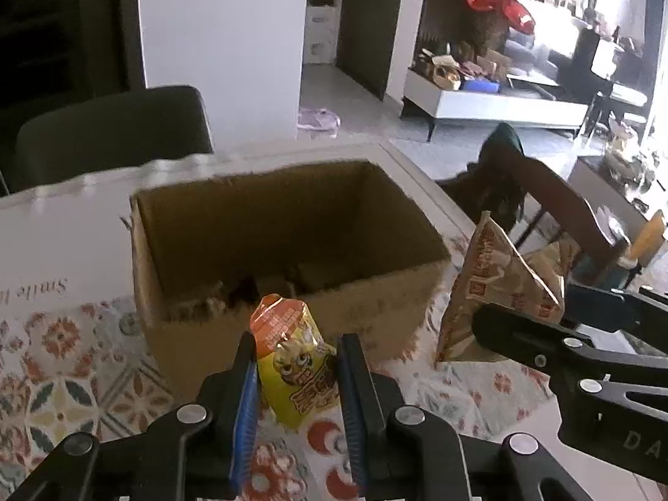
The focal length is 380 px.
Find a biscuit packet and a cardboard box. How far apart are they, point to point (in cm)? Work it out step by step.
Biscuit packet: pixel (295, 359), depth ≈ 11.1 cm
Cardboard box: pixel (336, 223), depth ≈ 40.3 cm
Difference across the image ≈ 7.3 cm
Depth difference = 40.3 - 11.1 = 29.2 cm
Total distance = sqrt(difference across the image^2 + depth difference^2) = sqrt(7.3^2 + 29.2^2) = 30.1 cm
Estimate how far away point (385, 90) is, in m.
2.695
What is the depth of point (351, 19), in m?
2.847
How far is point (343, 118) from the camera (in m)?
2.470
